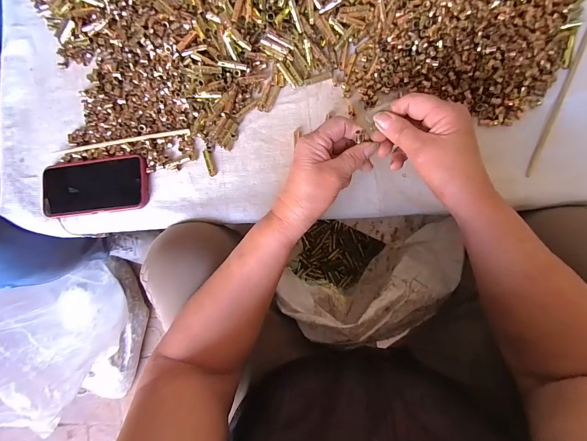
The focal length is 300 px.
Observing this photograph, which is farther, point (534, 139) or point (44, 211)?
point (44, 211)

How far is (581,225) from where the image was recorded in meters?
0.38

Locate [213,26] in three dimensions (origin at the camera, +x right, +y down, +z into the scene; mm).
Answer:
(-109, -264, 414)

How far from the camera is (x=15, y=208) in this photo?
0.46m

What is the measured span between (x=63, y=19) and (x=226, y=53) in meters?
0.28

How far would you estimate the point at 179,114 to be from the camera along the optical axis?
0.43m

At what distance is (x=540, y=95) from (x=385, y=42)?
203 mm

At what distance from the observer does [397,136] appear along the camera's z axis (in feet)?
0.99

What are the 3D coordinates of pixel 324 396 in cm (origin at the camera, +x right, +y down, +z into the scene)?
(3.2, 18.2, 31.5)

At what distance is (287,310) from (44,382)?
46.6cm

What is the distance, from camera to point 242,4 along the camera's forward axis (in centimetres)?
39.6

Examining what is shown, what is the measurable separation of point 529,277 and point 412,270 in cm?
18.3

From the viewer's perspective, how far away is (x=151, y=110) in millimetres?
442

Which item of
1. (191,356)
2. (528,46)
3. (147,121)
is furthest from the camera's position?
(147,121)

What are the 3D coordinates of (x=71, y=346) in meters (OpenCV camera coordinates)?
(-0.428, 0.242, 0.586)

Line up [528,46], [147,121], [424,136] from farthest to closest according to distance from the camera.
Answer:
[147,121] > [528,46] > [424,136]

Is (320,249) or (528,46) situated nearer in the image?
(528,46)

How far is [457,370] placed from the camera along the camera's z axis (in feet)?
1.20

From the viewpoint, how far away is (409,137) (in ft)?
0.95

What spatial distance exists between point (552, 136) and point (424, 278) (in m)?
0.24

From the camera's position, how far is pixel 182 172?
43.9 cm

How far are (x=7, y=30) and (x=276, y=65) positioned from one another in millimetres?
441

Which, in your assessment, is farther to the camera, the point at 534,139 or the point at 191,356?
the point at 534,139
